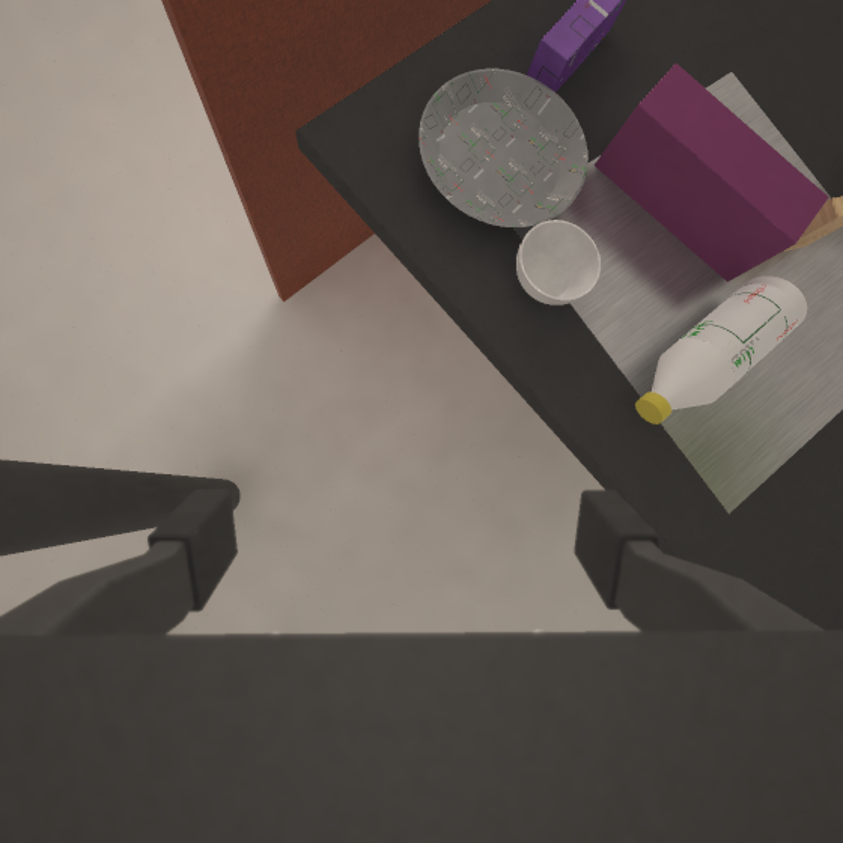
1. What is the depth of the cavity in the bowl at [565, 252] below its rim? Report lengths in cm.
3.5
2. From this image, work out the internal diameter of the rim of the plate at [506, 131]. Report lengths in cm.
17.9
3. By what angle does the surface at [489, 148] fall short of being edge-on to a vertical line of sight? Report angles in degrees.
90
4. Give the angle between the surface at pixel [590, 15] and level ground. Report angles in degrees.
0
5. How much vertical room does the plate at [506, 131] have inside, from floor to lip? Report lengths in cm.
1.7
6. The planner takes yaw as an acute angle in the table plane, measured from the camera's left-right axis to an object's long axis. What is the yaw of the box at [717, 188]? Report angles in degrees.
40
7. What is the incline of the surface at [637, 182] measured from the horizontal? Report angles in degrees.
90
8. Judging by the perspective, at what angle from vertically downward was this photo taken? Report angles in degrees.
12
